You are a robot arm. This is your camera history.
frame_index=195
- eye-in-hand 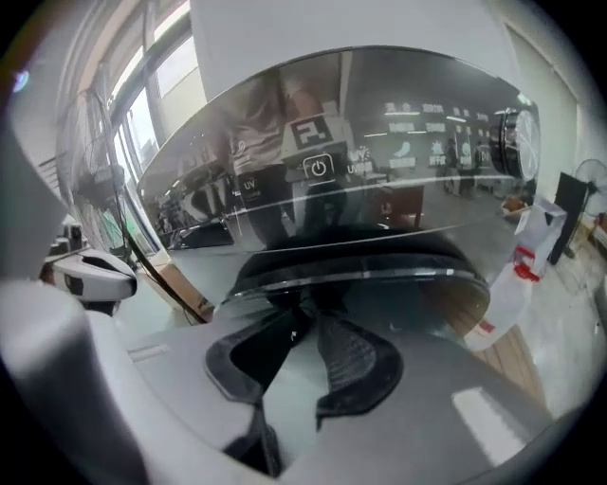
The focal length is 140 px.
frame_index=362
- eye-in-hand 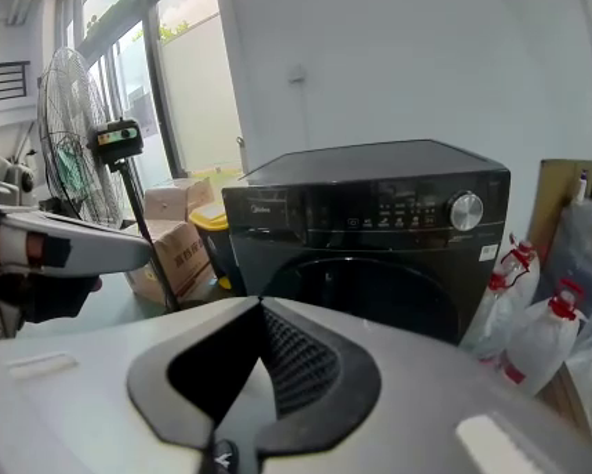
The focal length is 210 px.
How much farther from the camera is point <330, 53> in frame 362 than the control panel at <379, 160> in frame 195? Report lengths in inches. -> 27.4
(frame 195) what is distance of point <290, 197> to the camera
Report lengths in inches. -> 4.0
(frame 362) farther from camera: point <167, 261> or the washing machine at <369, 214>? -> point <167, 261>
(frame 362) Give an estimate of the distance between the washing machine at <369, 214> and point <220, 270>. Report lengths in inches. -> 46.9
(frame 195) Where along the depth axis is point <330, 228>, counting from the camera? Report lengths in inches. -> 4.4
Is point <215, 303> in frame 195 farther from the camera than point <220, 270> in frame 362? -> No
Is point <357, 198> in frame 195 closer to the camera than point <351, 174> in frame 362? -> Yes
